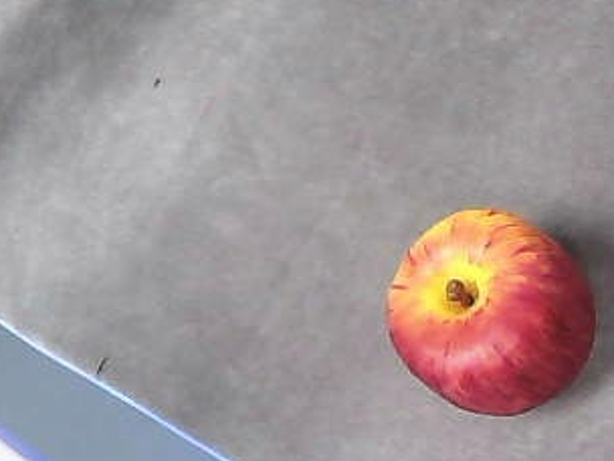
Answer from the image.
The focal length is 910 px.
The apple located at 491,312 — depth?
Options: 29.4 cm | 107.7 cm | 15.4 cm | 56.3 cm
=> 29.4 cm
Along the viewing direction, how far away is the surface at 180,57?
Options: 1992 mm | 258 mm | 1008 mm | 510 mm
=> 510 mm
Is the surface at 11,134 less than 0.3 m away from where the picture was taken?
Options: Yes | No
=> No
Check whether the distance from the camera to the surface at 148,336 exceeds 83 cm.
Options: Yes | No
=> No
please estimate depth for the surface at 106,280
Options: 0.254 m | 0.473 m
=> 0.473 m
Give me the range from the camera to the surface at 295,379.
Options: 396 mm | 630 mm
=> 396 mm
